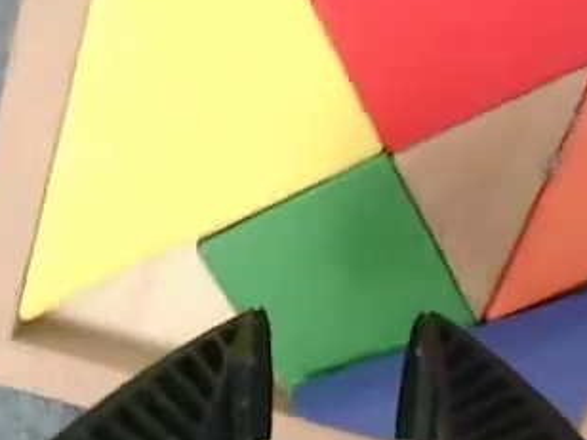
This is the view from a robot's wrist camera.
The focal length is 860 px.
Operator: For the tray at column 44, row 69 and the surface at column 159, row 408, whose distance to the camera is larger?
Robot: tray at column 44, row 69
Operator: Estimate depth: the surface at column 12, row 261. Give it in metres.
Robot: 0.147
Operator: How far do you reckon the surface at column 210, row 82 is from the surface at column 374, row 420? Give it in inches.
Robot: 2.6
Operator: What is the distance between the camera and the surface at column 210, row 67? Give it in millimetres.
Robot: 135
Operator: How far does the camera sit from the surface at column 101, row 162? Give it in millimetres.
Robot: 141
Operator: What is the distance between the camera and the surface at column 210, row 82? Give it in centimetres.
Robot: 13.6
